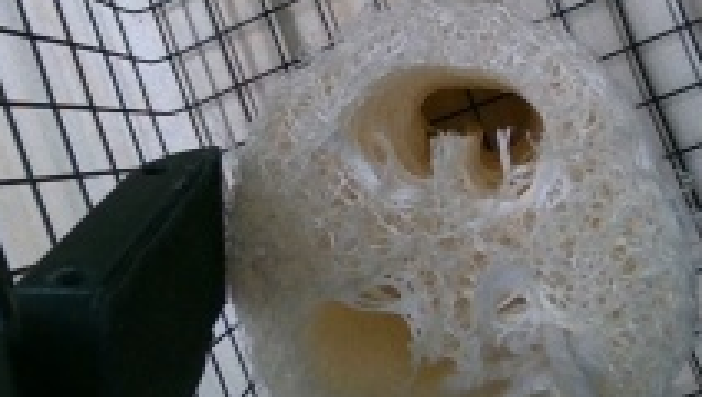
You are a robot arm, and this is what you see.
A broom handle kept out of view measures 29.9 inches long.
Judging by depth only, is the spot at x=693, y=97 nearer to the viewer than the spot at x=293, y=256? Answer yes or no.
No
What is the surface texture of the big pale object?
Rough, tangled fibres
What is the depth value of the spot at x=276, y=160 in cm?
8.4 cm or so.
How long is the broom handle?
29.9 inches
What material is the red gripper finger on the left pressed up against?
Green
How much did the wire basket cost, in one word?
Unknown
What distance is the loofah at x=461, y=266 from the camera at in cm?
It's roughly 8.7 cm from the lens.
